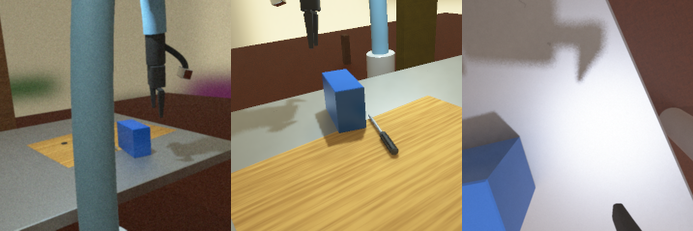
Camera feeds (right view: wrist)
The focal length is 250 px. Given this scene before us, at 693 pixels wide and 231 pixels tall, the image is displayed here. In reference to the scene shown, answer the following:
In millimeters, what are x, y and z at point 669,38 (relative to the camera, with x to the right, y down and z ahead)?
(282, -239, 825)

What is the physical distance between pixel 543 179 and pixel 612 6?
2.348 ft

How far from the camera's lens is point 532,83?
206 millimetres

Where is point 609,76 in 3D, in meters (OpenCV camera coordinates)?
(0.025, -0.031, 0.203)

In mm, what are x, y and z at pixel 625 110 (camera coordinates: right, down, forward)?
(38, -4, 209)

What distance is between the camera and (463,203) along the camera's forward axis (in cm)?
14.4

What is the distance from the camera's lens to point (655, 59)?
842 millimetres

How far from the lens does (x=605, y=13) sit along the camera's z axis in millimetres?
192

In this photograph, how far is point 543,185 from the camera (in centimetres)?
22.8

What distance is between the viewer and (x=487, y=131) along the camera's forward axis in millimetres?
217

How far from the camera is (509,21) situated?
19.4cm

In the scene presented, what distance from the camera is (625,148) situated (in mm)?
217

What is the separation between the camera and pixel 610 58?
20.0 centimetres
